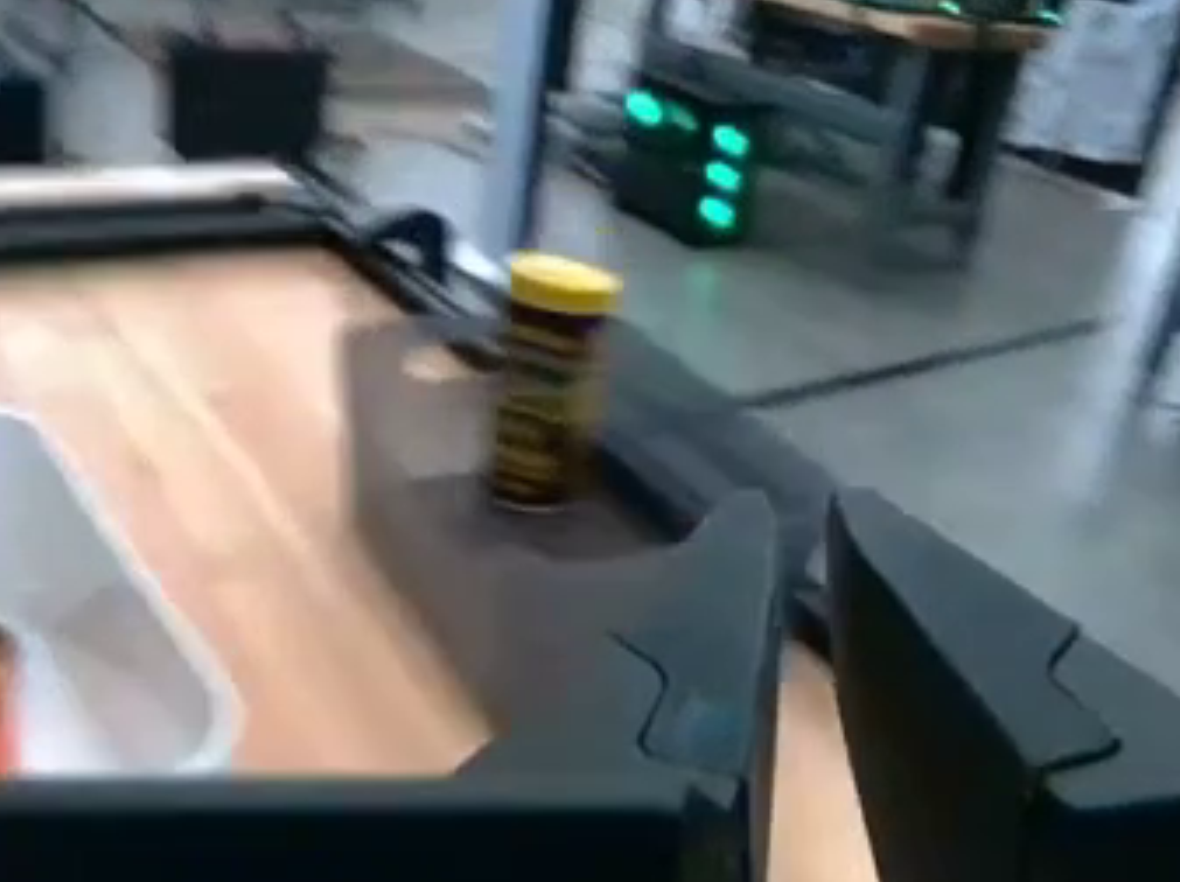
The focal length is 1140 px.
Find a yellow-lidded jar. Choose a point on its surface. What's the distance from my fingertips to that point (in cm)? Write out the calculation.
Where the fingertips would meet: at (784, 552), depth ≈ 10.9 cm
Yellow-lidded jar: at (551, 376), depth ≈ 51.9 cm
Ahead = object depth - fingertip depth = 51.9 - 10.9 = 41.0 cm
Right of the fingertips ≈ -6.6 cm
Down from the fingertips ≈ -1.1 cm
Total distance = √(ahead² + right² + down²) = √(41.0² + (-6.6)² + (-1.1)²) = 41.5 cm
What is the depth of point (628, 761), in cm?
5.9
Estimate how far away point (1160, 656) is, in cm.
214.1
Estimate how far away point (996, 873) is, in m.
0.065
